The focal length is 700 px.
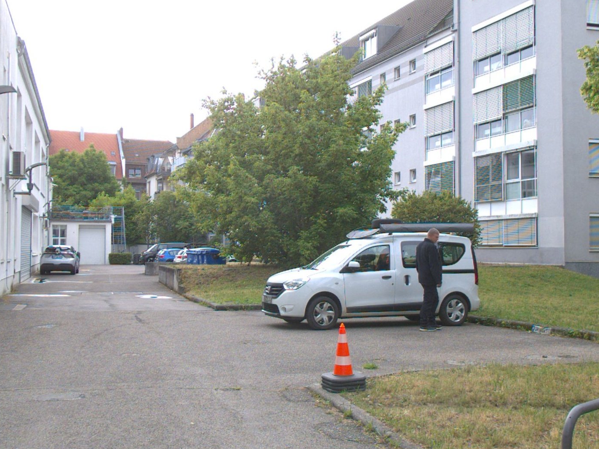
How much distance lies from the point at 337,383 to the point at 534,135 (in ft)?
91.4

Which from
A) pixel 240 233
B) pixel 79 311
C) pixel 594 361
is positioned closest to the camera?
pixel 594 361

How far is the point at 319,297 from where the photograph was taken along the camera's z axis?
13.1m

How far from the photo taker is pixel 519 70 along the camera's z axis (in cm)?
3313

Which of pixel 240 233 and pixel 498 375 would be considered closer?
pixel 498 375

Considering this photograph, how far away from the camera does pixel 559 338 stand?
38.6 ft

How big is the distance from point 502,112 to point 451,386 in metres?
29.2

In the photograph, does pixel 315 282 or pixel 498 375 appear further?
pixel 315 282

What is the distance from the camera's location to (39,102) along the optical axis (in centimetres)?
3399

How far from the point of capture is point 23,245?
98.6ft

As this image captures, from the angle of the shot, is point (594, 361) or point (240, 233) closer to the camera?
point (594, 361)

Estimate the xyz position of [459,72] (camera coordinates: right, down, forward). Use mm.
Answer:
(8405, -7620, 37078)

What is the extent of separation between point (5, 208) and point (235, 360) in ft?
49.8

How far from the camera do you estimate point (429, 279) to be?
12658mm

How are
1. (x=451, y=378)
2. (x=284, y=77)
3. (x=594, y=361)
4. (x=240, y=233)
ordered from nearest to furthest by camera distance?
(x=451, y=378) → (x=594, y=361) → (x=240, y=233) → (x=284, y=77)

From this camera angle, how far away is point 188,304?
20.8 metres

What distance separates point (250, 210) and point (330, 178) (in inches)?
163

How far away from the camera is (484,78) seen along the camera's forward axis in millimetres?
35413

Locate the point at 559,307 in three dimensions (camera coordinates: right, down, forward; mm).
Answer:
(6385, 1960, 17474)

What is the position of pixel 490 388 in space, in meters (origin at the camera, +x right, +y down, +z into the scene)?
(1.80, 1.48, 6.68)

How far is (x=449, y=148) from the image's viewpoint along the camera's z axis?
124 feet

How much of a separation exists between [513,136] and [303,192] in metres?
13.8

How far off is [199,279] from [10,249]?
21.4 ft
